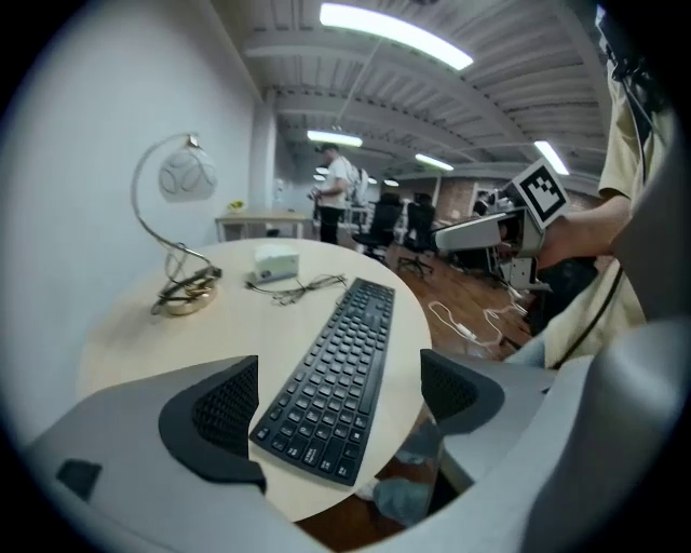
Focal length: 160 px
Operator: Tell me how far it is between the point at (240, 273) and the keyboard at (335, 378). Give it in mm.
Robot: About 438 mm.
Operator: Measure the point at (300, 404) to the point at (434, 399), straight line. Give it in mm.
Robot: About 165 mm.
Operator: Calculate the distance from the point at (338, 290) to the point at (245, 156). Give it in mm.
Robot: About 2777 mm.
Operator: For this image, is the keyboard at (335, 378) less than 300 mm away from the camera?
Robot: Yes.
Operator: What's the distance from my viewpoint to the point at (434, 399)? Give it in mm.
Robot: About 85 mm.
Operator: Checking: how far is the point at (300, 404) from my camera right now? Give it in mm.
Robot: About 172 mm.
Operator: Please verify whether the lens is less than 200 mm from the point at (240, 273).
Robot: No.
